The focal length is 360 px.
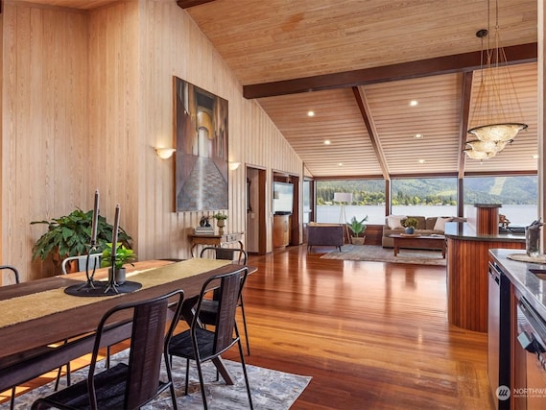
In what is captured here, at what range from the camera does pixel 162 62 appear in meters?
4.92

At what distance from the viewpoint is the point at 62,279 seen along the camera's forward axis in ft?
7.46

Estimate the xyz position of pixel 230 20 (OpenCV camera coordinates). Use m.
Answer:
(-0.67, -2.92, 5.62)

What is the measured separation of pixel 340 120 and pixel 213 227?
4.12 m

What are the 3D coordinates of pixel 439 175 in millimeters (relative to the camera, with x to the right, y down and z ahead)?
(4727, -849, 10346)

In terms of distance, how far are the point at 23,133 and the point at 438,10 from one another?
5608 millimetres

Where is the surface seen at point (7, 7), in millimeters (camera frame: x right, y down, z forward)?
(-3011, -2239, 3927)

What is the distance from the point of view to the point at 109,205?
468cm

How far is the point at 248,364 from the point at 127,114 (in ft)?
11.3

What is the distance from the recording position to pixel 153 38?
15.6 ft

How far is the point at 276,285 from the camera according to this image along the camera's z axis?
530cm

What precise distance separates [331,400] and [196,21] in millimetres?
5621

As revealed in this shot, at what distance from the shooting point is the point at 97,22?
15.5ft

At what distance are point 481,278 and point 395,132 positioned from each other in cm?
549

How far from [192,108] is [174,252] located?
7.23 feet

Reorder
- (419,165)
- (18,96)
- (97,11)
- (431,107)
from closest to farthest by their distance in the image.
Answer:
(18,96)
(97,11)
(431,107)
(419,165)

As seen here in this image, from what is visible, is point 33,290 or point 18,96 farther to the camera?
point 18,96

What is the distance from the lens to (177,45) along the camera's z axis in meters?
5.23

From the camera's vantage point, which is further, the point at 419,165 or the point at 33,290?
the point at 419,165

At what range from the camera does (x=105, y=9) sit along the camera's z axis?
469cm

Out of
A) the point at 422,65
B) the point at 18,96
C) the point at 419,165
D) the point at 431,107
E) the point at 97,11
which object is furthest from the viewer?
the point at 419,165

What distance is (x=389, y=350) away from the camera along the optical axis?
119 inches

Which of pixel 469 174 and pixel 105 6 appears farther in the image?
pixel 469 174
